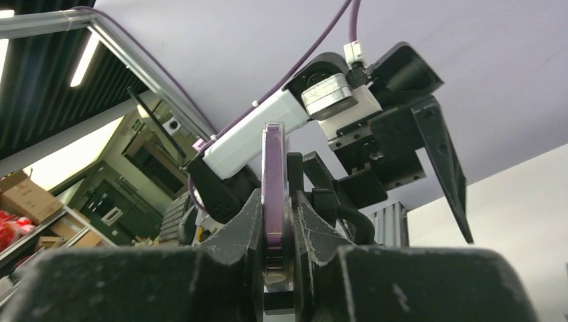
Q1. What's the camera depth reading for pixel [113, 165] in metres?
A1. 4.65

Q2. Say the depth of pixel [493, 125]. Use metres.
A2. 0.61

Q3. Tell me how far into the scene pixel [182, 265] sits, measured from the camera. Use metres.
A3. 0.03

